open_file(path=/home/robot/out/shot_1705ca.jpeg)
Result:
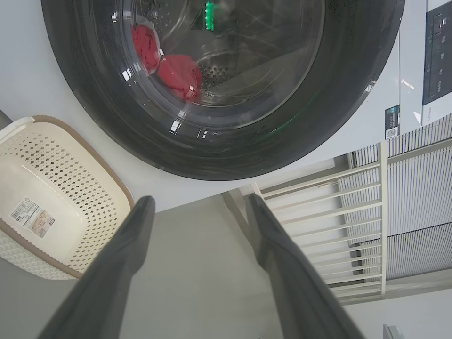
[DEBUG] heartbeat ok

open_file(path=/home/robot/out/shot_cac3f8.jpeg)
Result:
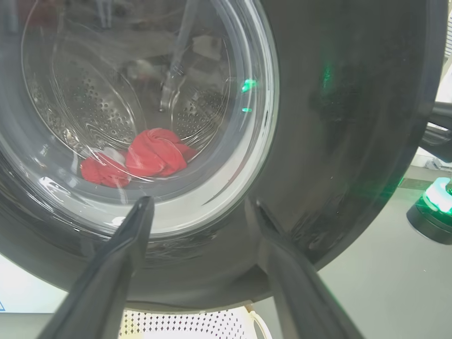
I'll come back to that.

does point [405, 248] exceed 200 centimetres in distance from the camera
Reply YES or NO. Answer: NO
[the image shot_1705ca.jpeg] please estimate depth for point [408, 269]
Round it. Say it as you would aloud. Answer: two hundred twenty centimetres
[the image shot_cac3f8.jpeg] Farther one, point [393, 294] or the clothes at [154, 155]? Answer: point [393, 294]
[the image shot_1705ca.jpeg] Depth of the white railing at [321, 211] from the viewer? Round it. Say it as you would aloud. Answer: one hundred seventy-two centimetres
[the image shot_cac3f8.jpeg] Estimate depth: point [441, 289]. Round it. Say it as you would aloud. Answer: seventy-nine centimetres
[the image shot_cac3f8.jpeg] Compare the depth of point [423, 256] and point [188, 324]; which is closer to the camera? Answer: point [188, 324]
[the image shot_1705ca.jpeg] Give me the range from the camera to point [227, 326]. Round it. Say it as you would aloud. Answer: one hundred five centimetres
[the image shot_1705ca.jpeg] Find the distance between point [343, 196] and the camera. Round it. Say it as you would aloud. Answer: one hundred sixty-three centimetres
